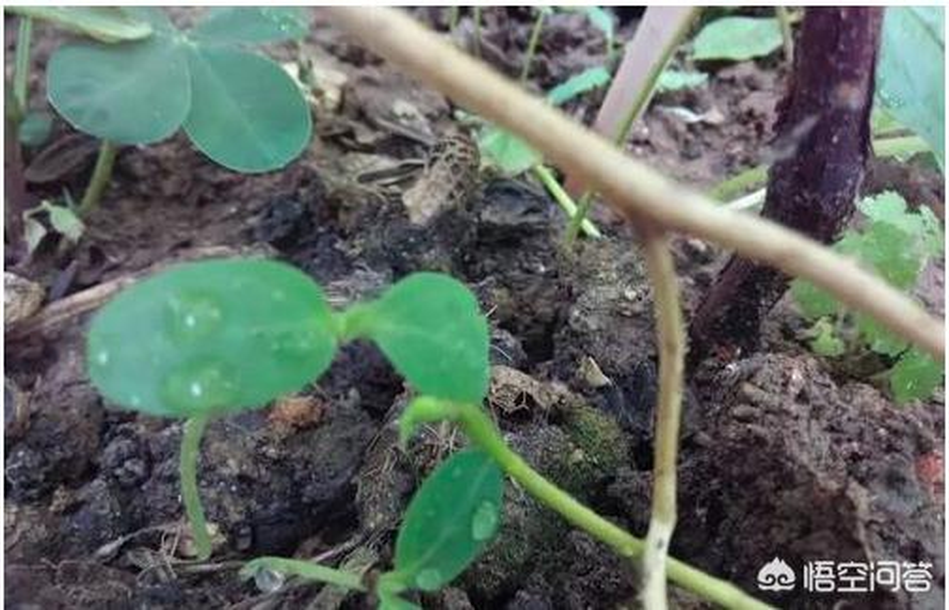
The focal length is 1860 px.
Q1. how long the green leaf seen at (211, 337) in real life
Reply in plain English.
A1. Around 3.4 cm, longest side.

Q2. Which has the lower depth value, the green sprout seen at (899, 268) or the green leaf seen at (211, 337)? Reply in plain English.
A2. It looks like the green leaf is nearer.

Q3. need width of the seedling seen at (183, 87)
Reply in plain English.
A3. Looks like 4.7 cm.

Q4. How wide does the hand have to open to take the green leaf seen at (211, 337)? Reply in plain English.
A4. Around 2.1 cm across.

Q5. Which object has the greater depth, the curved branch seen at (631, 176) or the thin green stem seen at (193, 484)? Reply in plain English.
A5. Probably the thin green stem.

